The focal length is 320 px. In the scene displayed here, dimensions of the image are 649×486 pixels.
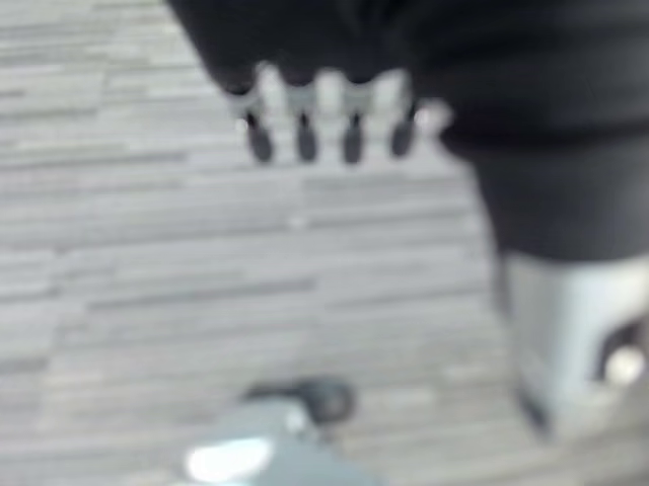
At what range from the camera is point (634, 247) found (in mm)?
75

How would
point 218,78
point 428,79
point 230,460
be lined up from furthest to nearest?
point 230,460, point 218,78, point 428,79

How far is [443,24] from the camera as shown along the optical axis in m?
0.058

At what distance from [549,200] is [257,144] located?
10.9 centimetres

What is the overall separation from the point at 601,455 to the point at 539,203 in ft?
2.314

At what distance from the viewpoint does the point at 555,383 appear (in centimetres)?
10.8

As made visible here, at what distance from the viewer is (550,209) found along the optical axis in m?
0.072

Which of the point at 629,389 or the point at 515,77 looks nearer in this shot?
the point at 515,77

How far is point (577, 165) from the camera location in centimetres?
6.9

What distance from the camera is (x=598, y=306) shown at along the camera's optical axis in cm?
8.4

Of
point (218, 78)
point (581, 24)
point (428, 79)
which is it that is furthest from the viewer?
point (218, 78)

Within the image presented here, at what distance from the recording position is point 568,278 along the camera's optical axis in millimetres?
83

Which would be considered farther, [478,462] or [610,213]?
[478,462]

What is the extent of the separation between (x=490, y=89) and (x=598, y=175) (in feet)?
0.104

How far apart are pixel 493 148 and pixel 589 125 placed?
0.73 inches

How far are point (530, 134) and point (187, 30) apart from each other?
0.292 ft

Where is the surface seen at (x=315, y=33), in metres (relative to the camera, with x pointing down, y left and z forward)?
(-0.054, 0.004, 0.076)

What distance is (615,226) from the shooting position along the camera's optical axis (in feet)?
0.227

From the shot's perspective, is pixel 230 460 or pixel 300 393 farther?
pixel 300 393

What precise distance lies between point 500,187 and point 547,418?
0.340 feet

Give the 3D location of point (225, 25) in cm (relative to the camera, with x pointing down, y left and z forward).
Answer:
(-5.6, 2.5, 7.5)

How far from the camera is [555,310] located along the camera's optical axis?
9.1 cm

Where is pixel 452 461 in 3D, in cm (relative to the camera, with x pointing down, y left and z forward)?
(31.4, -19.1, 50.0)
